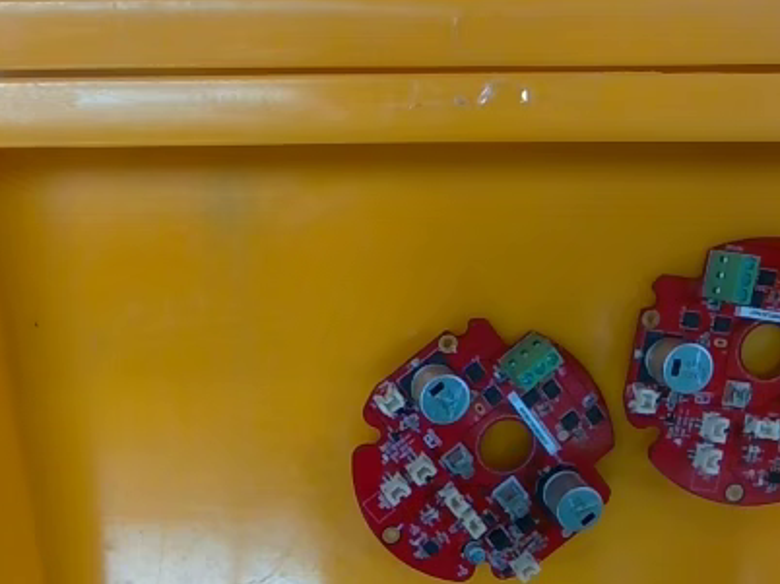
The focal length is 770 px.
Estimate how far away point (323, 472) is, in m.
0.271
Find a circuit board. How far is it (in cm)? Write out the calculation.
Location: (425, 486)
Edges: (385, 542), (583, 371)
Apparent size = √((583 − 385)² + (542 − 371)²) = 262 px
Actual size ≈ 8.9 cm
Depth = focal length × actual size ÷ apparent size = 770 × 8.9 ÷ 262 = 26.2 cm
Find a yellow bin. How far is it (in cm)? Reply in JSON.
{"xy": [171, 193], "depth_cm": 23.9}
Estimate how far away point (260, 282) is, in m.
0.248
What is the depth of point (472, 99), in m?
0.171
